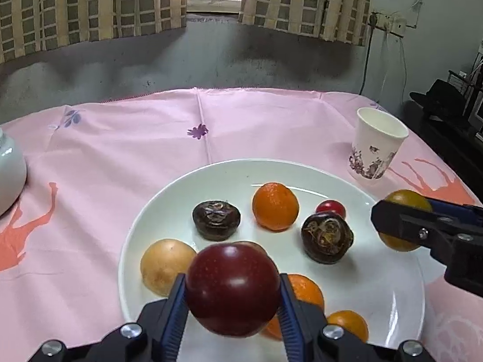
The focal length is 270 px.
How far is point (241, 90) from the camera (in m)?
0.481
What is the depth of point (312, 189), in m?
0.287
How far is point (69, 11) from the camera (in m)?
0.504
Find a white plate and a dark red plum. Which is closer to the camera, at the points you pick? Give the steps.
White plate: at (399, 297), depth ≈ 19.6 cm
Dark red plum: at (232, 289), depth ≈ 9.9 cm
Compare the depths: 9.9 < 19.6
Answer: dark red plum
